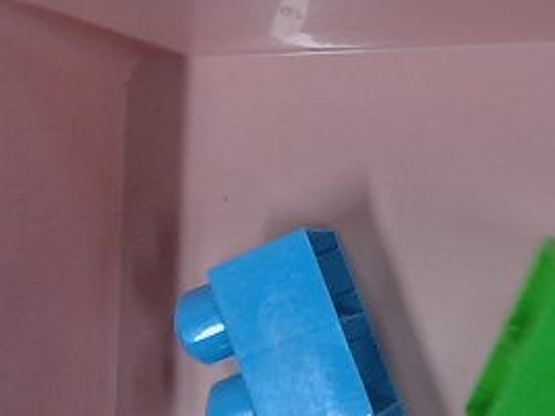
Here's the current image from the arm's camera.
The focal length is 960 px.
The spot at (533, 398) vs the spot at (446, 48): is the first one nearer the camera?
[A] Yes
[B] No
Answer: [A]
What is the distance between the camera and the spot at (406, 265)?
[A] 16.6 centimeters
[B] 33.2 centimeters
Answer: [B]
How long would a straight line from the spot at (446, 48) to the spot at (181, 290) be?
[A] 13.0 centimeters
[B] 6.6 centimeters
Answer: [A]
